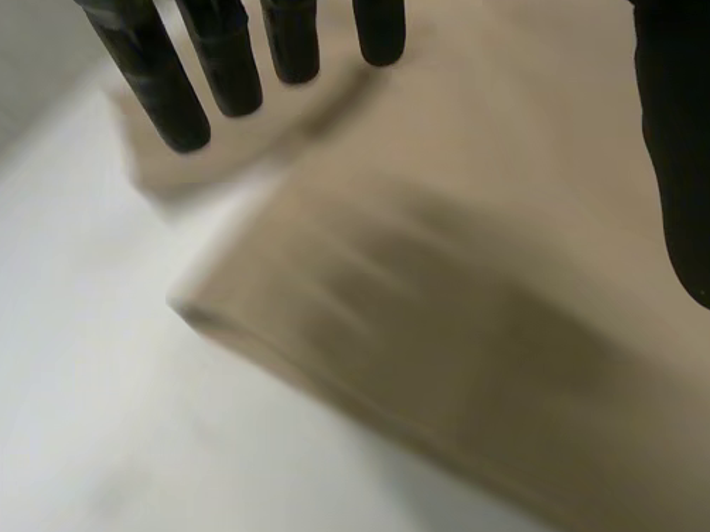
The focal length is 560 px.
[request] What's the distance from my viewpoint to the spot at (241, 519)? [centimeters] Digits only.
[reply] 21.4
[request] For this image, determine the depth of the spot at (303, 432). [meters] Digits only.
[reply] 0.222
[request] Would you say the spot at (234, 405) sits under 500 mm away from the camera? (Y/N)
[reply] Y.
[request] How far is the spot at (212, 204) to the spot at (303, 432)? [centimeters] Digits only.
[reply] 17.8
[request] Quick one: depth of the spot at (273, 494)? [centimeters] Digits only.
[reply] 21.4
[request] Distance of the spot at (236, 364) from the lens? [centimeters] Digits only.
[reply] 25.8
